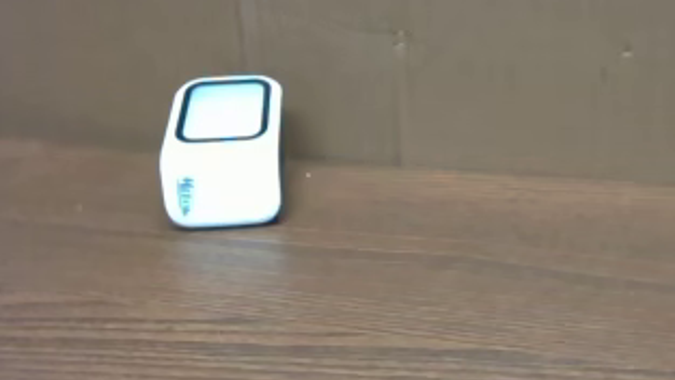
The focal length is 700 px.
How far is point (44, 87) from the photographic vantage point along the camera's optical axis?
769 millimetres

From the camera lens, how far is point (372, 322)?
1.427 feet

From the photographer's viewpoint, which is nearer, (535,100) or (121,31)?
(535,100)

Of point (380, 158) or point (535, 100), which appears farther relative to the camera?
point (380, 158)

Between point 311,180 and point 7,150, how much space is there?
1.111 ft

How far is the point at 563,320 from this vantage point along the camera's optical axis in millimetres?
419

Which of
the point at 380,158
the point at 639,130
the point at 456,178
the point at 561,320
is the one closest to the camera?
the point at 561,320

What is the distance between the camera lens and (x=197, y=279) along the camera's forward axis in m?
0.498

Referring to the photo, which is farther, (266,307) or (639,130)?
(639,130)

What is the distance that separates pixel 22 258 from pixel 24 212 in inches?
3.29

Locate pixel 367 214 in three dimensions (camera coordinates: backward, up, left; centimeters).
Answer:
(-56.9, -2.0, -2.6)

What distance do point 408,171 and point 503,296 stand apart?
0.710ft

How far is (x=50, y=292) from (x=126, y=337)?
0.088m

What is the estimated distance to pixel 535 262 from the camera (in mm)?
482

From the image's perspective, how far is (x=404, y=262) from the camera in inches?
19.57

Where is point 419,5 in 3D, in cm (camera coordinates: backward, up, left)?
(-59.2, 15.7, -7.1)

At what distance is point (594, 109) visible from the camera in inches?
22.66

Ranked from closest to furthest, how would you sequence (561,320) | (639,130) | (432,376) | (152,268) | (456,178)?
1. (432,376)
2. (561,320)
3. (152,268)
4. (639,130)
5. (456,178)

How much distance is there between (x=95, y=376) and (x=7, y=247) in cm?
20.0

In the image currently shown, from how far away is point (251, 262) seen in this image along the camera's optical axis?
0.514 m

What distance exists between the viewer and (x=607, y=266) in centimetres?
46.9

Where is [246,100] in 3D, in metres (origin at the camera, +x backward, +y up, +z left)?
(-0.595, 0.074, 0.073)

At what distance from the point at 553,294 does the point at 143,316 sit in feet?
0.865
